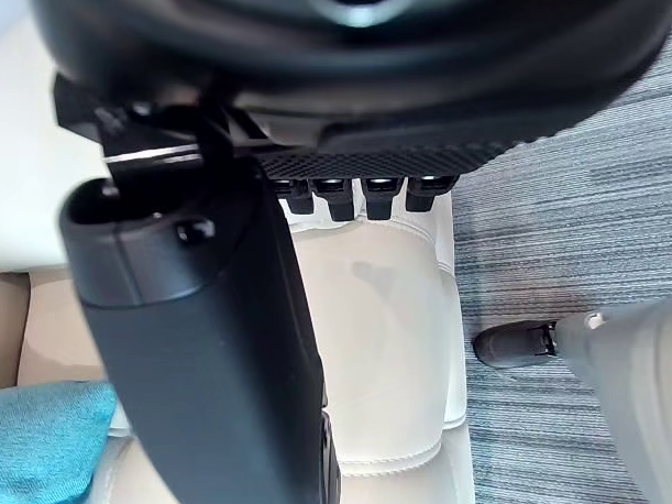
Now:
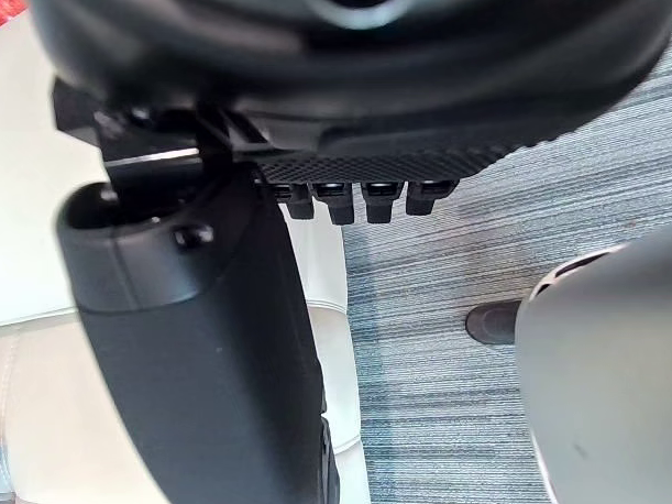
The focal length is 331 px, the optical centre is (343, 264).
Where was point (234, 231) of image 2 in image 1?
on the gripper
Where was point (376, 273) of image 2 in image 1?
[481, 244]
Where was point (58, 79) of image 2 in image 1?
on the gripper
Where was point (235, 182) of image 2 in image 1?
on the gripper
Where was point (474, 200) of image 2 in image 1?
[607, 167]
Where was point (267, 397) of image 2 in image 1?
on the gripper
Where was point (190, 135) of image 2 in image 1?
on the gripper
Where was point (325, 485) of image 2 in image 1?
on the gripper
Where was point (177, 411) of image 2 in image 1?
on the gripper
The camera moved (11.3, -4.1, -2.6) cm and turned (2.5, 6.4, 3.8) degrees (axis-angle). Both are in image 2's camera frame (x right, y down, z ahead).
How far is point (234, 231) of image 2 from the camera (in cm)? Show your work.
Same point in image 1: it moves with the camera, so can't triangulate
Estimated depth ~ 4.9 cm
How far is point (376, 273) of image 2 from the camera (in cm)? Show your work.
Same point in image 1: (481, 244)
Lens distortion: small
With the camera's turn undone = (481, 244) rotated by (-2.5, -6.4, -3.8) degrees = (438, 251)
Parallax in x = 438 - 376 = 62 px
Pixels from centre = 438 - 343 = 95 px
Depth = (focal length * move right - pixels from centre * move ahead) / parallax = (331 * 11.3 - 95 * (-2.6)) / 62 = (3740.3 - (-247)) / 62 = 3987.3 / 62 = 64.3 cm
